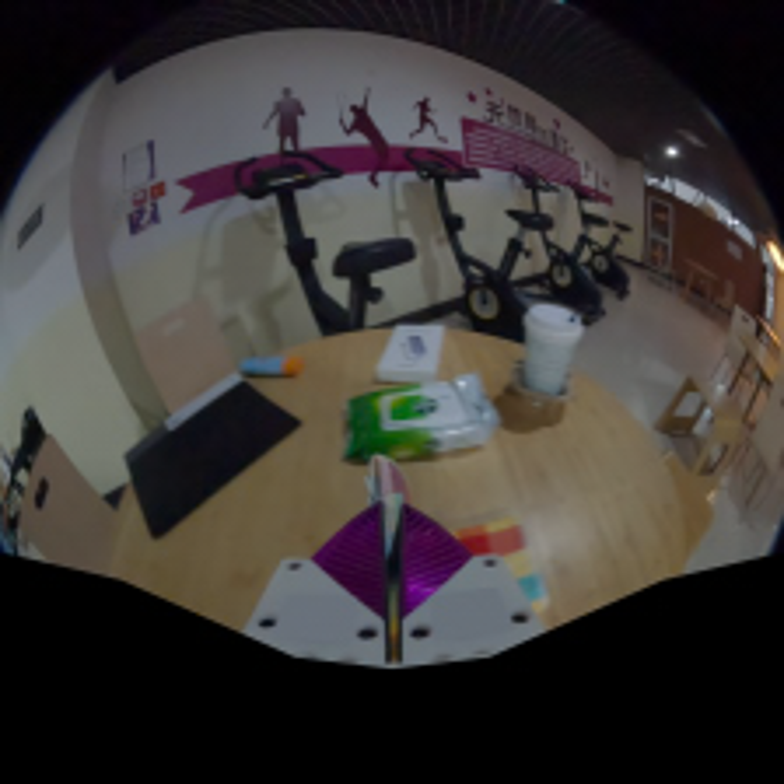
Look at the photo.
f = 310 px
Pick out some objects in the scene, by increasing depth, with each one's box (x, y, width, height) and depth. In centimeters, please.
colorful sticky notes: [455, 518, 95, 94]; 27.4 cm
white paper cup: [522, 304, 62, 92]; 37.7 cm
black folder: [126, 382, 172, 154]; 39.3 cm
green wet wipes pack: [343, 374, 157, 88]; 41.4 cm
white box: [374, 326, 70, 56]; 58.4 cm
black exercise bike: [234, 150, 182, 186]; 89.2 cm
wooden chair: [136, 301, 102, 112]; 105.0 cm
black exercise bike: [406, 147, 172, 196]; 188.8 cm
black exercise bike: [514, 164, 92, 162]; 254.6 cm
black exercise bike: [567, 182, 63, 116]; 309.4 cm

